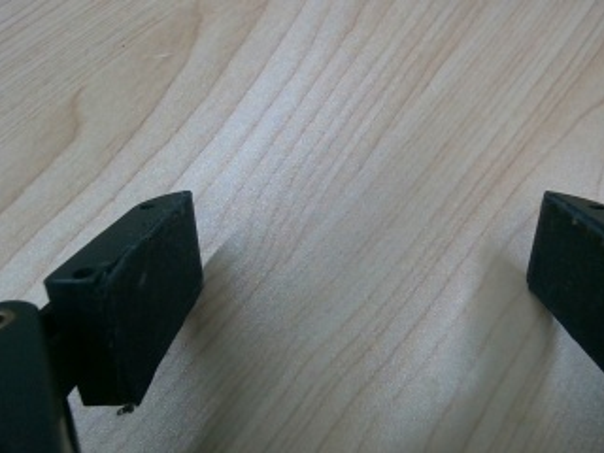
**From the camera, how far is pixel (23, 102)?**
13.0 centimeters.

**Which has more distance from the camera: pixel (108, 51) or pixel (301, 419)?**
Pixel (108, 51).

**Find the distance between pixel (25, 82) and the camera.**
13.3 centimeters.

